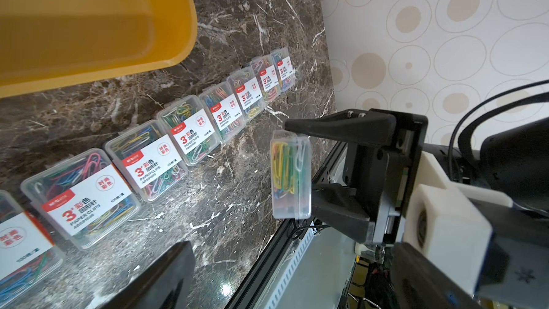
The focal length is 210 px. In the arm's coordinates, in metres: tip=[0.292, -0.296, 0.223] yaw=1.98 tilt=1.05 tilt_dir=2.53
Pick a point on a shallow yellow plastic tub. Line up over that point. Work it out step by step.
Shallow yellow plastic tub: at (99, 14)
Where the gripper would land: (133, 191)
Offset right in the picture ≈ -0.022 m
Offset up in the picture ≈ 0.156 m
Picture right, in the arm's axes = (cos(yaw), sin(yaw)) = (cos(1.98), sin(1.98)) = (-0.398, 0.917)
Picture up, in the arm's axes = (-sin(yaw), cos(yaw)) = (-0.917, -0.398)
Move = offset right * picture right + offset up * picture up = -0.022 * (-0.398, 0.917) + 0.156 * (-0.917, -0.398) = (-0.134, -0.082) m
New position = tip + move = (0.292, -0.296) + (-0.134, -0.082) = (0.158, -0.378) m
Length of the move = sqrt((-0.134)^2 + (-0.082)^2) = 0.157 m
Lined up before moving (within 0.02 m)? 0.157 >= 0.02, so no
